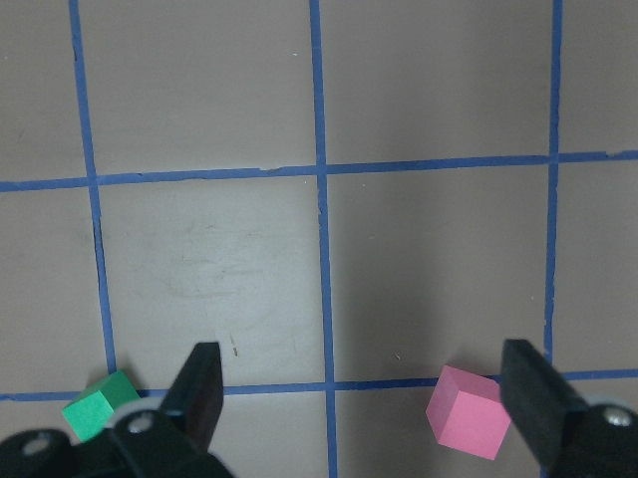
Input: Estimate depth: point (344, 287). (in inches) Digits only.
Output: 19.5
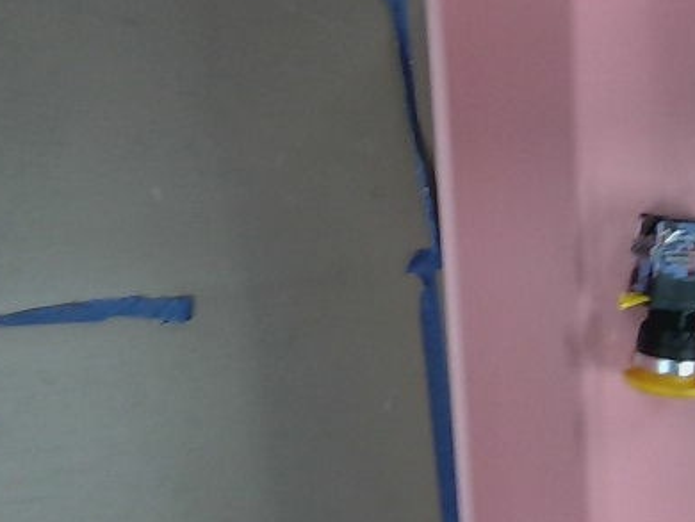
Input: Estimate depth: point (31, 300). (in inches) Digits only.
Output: 14.6
